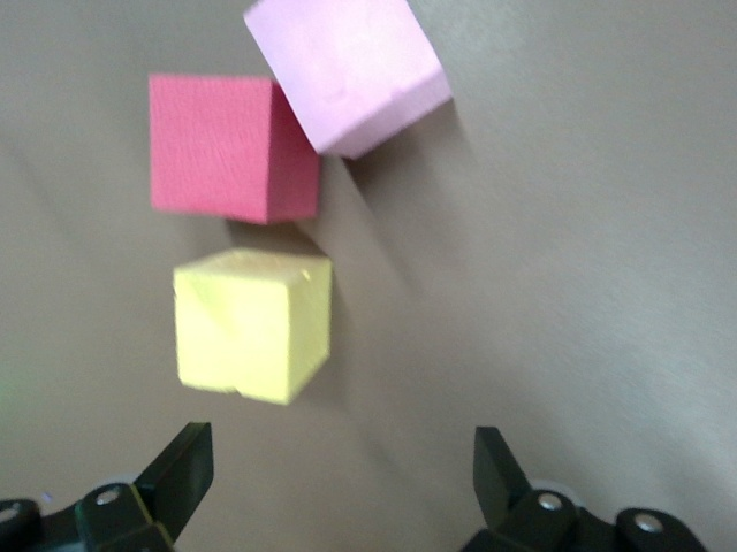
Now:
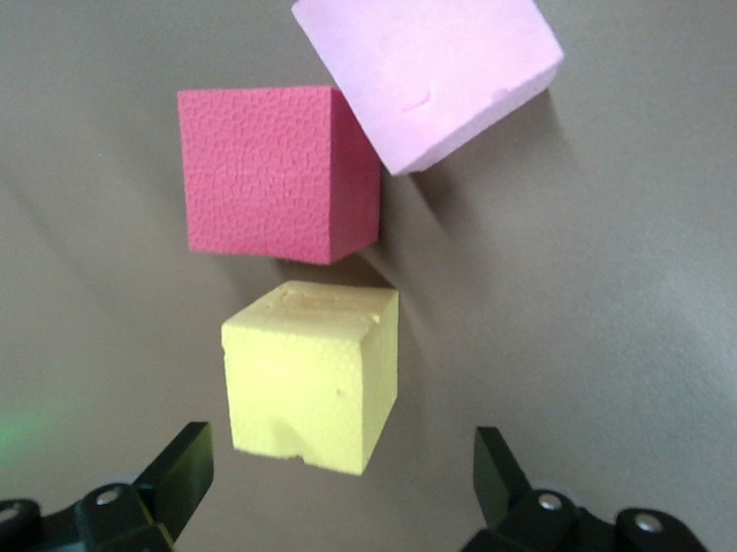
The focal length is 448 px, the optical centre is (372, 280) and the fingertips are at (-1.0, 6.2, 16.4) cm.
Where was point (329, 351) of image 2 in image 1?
[262, 293]
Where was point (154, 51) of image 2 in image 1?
[133, 44]
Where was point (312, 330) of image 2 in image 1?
[249, 276]
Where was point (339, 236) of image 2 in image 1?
[276, 202]
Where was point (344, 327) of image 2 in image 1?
[277, 277]
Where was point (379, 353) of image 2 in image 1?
[309, 306]
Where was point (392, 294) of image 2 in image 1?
[325, 262]
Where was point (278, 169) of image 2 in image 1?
[227, 142]
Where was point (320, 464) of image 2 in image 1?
[253, 394]
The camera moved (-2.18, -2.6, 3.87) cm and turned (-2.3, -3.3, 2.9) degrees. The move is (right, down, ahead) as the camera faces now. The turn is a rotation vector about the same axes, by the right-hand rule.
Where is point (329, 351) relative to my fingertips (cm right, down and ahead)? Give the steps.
Match in image 1: (262, 293)
Lens distortion: small
With the camera's turn undone = (262, 293) rotated by (2.3, 3.3, -2.9) degrees = (289, 280)
Shift in y = 280 - 351 = -71 px
Pixels from centre = 280 - 280 = 0 px
Depth = (focal length × move down - pixels from centre × move ahead) / shift = (448 × (-2.6) - 0 × 3.87) / (-71) = (-1164.8 - 0) / (-71) = -1164.8 / (-71) = 16.4 cm
Right of the camera = (x - centre x) × depth / focal length = (329 - 372) × 16.4 / 448 = -1.6 cm
Down from the camera = (y - centre y) × depth / focal length = (351 - 280) × 16.4 / 448 = 2.6 cm
From the fingertips = (right, down, depth) - fingertips = (-1.6, 2.6, 16.4) - (-1.0, 6.2, 16.4) = (-0.6, -3.6, 0.0) cm
Between the fingers? no
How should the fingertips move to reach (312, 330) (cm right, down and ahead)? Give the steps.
Match in image 1: (249, 276)
Lens distortion: small
With the camera's turn undone = (249, 276) rotated by (2.3, 3.3, -2.9) degrees = (276, 264)
Shift in y = 264 - 330 = -66 px
Pixels from centre = 264 - 280 = -16 px
Depth = (focal length × move down - pixels from centre × move ahead) / shift = (448 × (-2.6) - (-16) × 3.87) / (-66) = (-1164.8 - (-61.92)) / (-66) = -1102.88 / (-66) = 16.7 cm
Right of the camera = (x - centre x) × depth / focal length = (312 - 372) × 16.7 / 448 = -2.2 cm
Down from the camera = (y - centre y) × depth / focal length = (330 - 280) × 16.7 / 448 = 1.9 cm
From the fingertips = (right, down, depth) - fingertips = (-2.2, 1.9, 16.7) - (-1.0, 6.2, 16.4) = (-1.2, -4.3, 0.3) cm
Between the fingers? no
